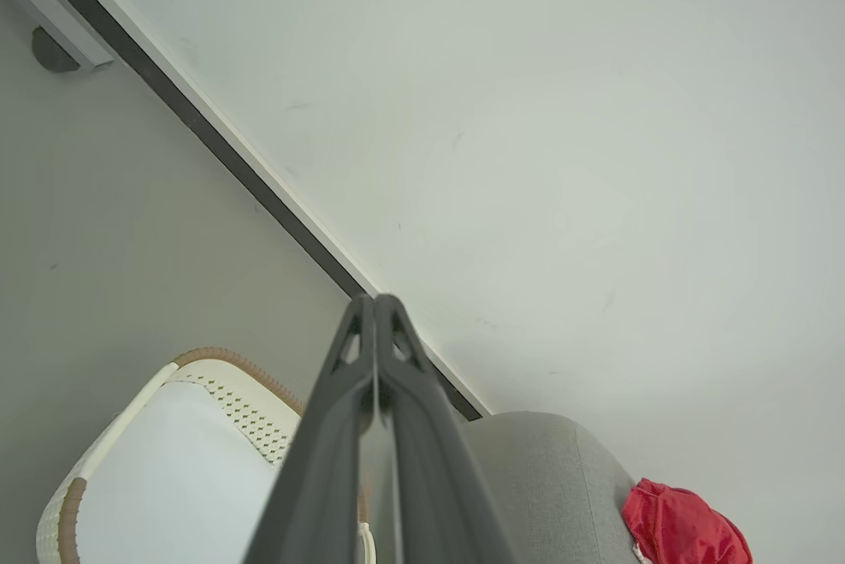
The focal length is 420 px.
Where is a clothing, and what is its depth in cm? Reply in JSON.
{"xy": [683, 531], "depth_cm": 52.4}
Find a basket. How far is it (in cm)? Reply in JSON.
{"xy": [227, 360], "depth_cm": 43.8}
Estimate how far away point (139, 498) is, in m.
0.384
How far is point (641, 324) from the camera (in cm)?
80.9
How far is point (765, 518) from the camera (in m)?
1.058
